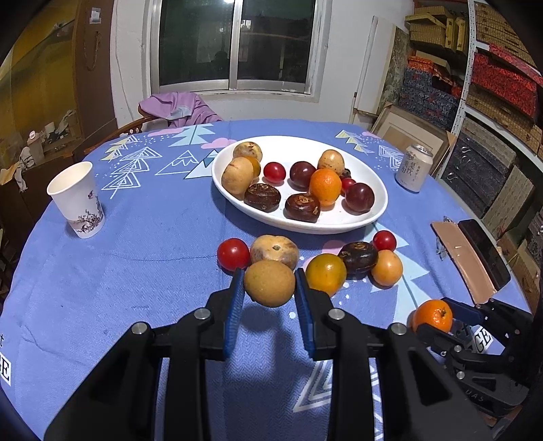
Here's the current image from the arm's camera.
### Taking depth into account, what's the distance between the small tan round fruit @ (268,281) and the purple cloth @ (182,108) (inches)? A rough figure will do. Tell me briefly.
~41 in

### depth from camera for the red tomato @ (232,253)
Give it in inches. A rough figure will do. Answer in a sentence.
That's 7 in.

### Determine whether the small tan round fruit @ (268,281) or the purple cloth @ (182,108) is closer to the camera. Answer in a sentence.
The small tan round fruit is in front.

